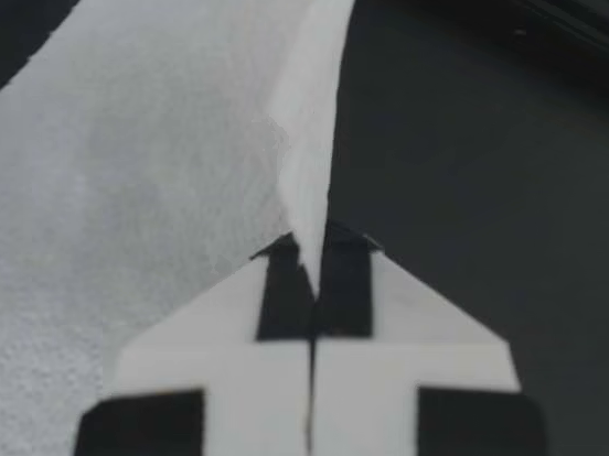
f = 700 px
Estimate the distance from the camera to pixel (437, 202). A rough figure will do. It's about 238 millimeters away.
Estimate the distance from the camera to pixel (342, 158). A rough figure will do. It's about 231 millimeters away.
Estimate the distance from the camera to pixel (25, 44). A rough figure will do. It's about 204 millimeters away.
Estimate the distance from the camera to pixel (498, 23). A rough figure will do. It's about 274 millimeters away.
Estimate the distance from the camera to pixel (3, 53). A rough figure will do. It's about 202 millimeters away.
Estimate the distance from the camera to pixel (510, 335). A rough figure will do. It's about 228 millimeters away.
